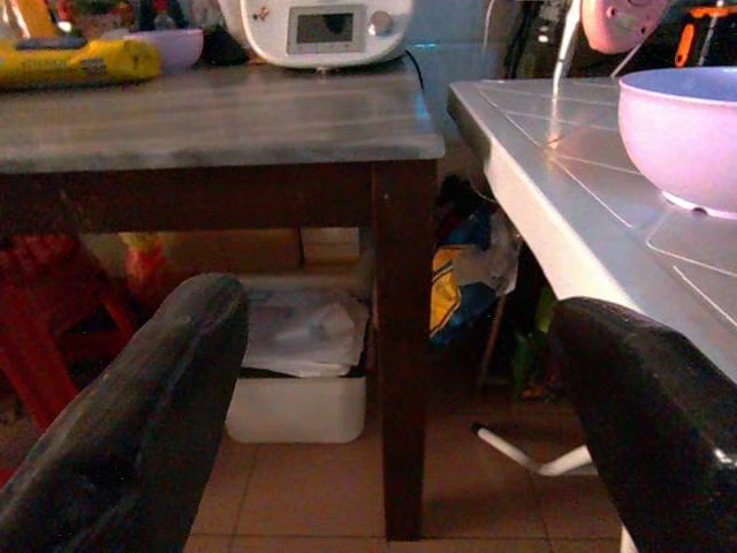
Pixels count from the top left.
Pixel (309, 33) is at a depth of 28.3 in.
The nearer to the camera, of pixel (274, 186) and pixel (455, 313), is pixel (274, 186).
Between pixel (455, 522) and pixel (124, 67), the one that lies farther from the camera is pixel (455, 522).
